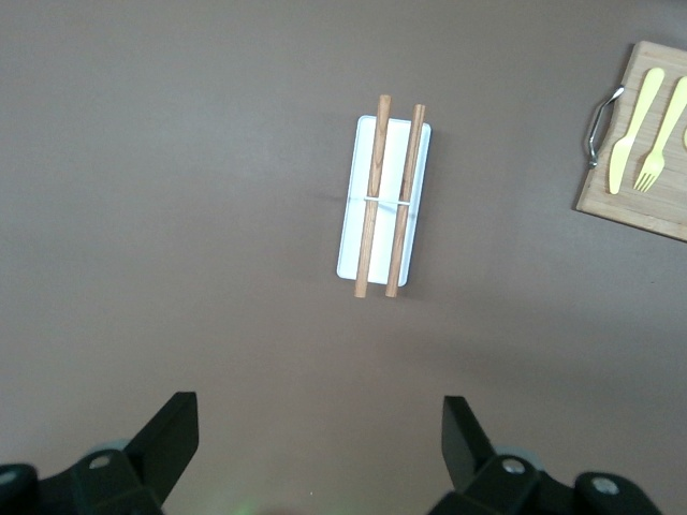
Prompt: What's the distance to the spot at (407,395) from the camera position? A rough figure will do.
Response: The spot at (407,395) appears at a camera distance of 66 centimeters.

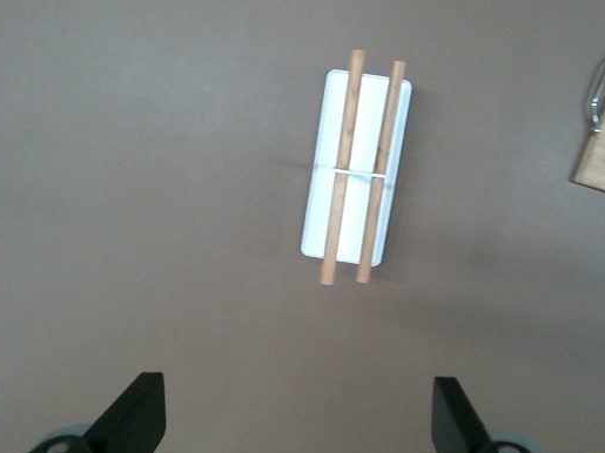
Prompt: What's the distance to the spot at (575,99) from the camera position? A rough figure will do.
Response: The spot at (575,99) appears at a camera distance of 55 centimeters.

